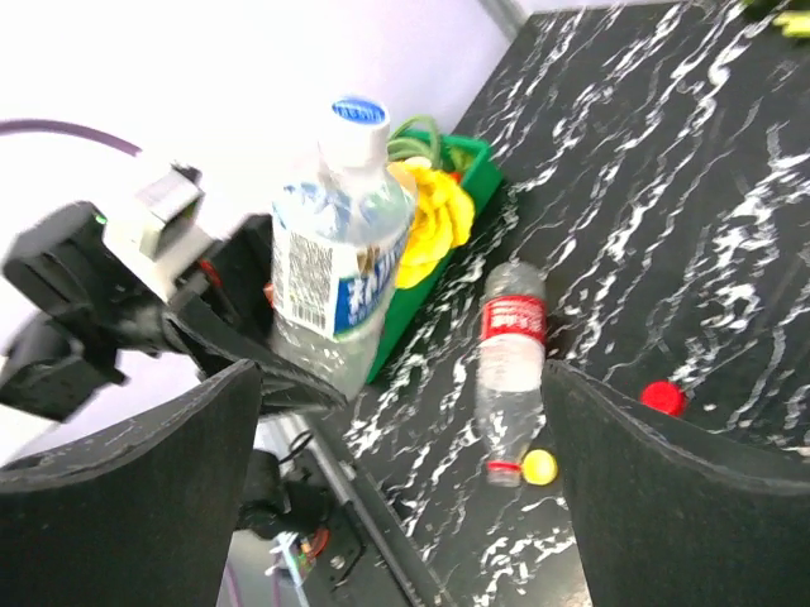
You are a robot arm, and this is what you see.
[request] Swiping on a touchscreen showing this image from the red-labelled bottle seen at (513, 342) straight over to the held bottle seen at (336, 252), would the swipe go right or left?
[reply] left
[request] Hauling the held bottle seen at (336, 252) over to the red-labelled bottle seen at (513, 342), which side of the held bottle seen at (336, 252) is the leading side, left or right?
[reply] right
